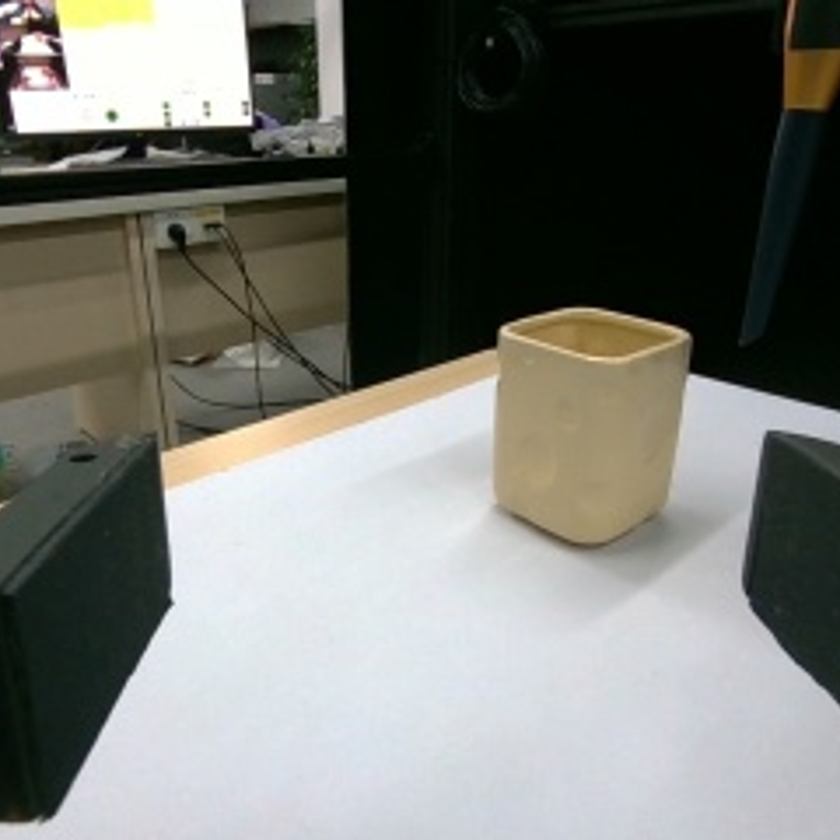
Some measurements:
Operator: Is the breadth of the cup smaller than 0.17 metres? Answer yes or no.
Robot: yes
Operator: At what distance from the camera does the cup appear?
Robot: Its depth is about 0.368 metres.
